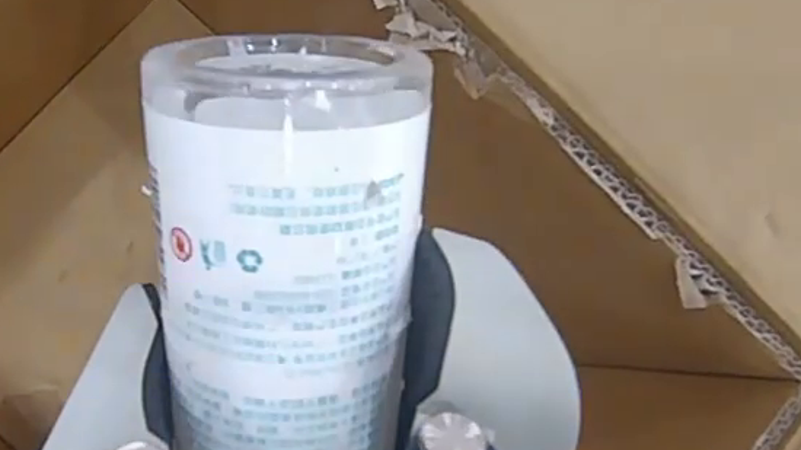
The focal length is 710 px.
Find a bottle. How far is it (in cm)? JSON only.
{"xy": [286, 149], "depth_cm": 8.9}
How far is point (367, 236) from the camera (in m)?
0.10
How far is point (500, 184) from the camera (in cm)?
27.4
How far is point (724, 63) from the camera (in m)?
0.21
